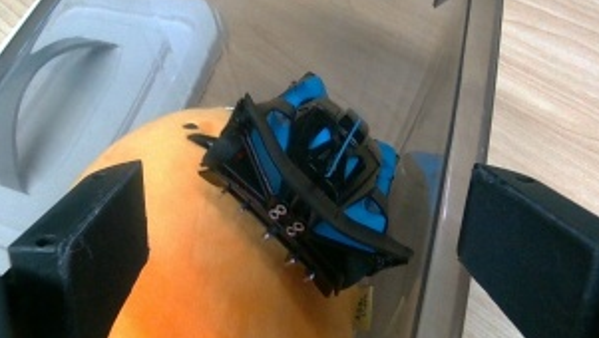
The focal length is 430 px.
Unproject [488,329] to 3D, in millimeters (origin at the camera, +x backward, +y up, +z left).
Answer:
(-221, -79, -92)

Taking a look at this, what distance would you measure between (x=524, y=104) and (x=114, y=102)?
0.882ft

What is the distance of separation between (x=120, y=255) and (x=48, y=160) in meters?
0.241

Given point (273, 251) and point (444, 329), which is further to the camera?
point (273, 251)

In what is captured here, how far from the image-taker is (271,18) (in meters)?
0.322

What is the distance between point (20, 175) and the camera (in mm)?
273

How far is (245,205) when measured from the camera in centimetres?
12.5

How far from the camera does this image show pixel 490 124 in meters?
0.130

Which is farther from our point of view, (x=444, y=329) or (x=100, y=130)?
(x=100, y=130)

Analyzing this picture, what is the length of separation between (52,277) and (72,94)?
283mm

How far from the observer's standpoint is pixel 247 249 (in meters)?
0.125

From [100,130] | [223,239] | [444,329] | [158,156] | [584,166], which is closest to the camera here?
[444,329]

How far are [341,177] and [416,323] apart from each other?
59mm

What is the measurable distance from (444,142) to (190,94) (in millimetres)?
209

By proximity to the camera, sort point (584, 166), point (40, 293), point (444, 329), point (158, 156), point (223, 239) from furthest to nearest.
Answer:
point (584, 166) → point (158, 156) → point (223, 239) → point (444, 329) → point (40, 293)

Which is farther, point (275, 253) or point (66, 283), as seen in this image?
point (275, 253)

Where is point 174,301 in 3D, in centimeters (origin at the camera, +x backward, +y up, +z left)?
(-10.9, -3.4, 3.3)

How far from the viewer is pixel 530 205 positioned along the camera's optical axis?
0.076 m

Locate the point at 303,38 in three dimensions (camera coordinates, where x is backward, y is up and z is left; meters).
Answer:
(-0.311, 0.093, -0.002)

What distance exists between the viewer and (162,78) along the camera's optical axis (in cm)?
30.3

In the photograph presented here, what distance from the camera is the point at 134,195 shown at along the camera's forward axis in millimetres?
87

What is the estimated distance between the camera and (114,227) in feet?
0.252
